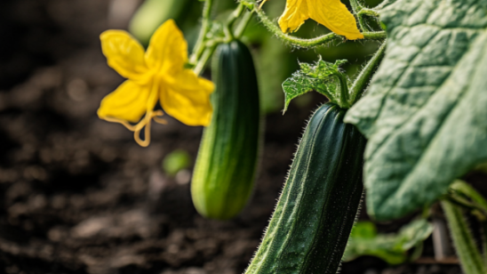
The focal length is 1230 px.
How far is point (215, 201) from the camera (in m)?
0.649
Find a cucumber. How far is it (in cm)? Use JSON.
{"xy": [292, 257], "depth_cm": 52.8}
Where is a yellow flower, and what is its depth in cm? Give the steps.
Pixel: (153, 82)
Endpoints: (102, 33), (207, 125)
Size in the image = √((207 − 102)² + (125 − 33)²) = 140 px
Actual size ≈ 6.5 cm
Depth = focal length × actual size / size in the image = 1230 × 6.5 / 140 = 57.1 cm
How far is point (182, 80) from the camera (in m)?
0.567
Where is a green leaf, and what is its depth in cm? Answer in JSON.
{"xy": [438, 85], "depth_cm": 44.8}
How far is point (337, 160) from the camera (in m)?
0.525
